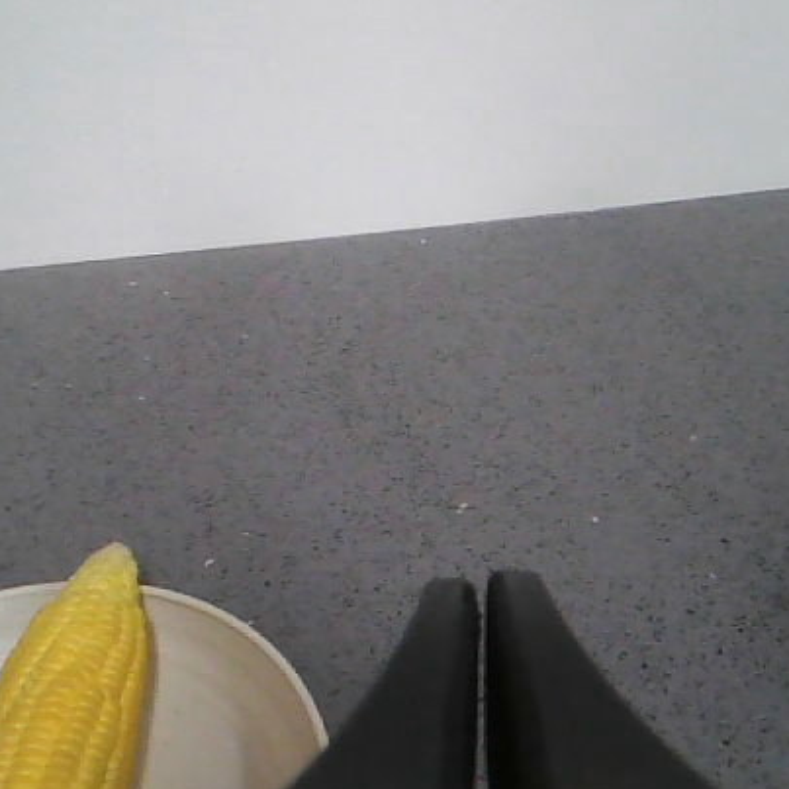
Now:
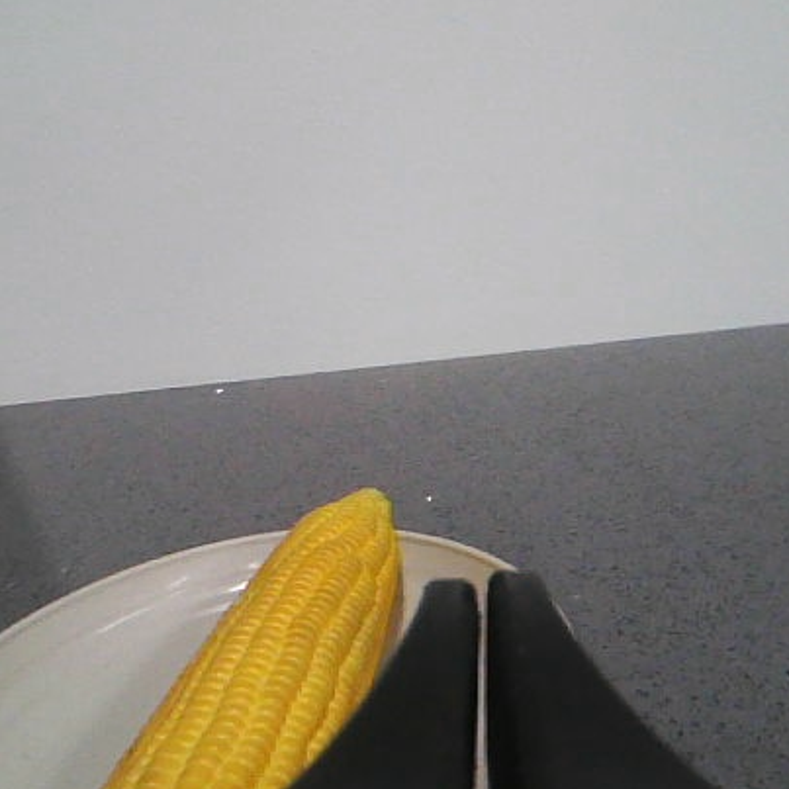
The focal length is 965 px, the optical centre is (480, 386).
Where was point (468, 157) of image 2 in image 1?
[223, 6]
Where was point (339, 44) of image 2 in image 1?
out of view
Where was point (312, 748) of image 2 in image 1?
out of view
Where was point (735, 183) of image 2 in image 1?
[522, 52]
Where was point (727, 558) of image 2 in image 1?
hidden
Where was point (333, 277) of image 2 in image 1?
[65, 138]
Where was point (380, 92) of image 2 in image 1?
out of view
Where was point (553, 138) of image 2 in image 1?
out of view
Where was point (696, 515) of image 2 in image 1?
[458, 511]
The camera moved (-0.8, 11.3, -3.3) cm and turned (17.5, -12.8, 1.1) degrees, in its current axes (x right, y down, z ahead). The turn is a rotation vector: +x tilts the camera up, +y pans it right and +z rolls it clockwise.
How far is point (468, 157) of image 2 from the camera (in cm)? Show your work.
Same point in image 1: (223, 6)
Lens distortion: small
With the camera's turn undone = (223, 6) rotated by (-17.5, 12.8, -1.1) degrees = (451, 329)
Parallax in y = 329 - 157 = 172 px
Pixels from centre = 329 - 386 = -57 px
Depth = (focal length * move down - pixels from centre * move ahead) / parallax = (965 * 11.3 - (-57) * (-3.3)) / 172 = (10904.5 - 188.1) / 172 = 10716.4 / 172 = 62.3 cm
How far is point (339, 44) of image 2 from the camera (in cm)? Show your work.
Same point in image 1: out of view, so can't triangulate
Depth ~ 58.9 cm
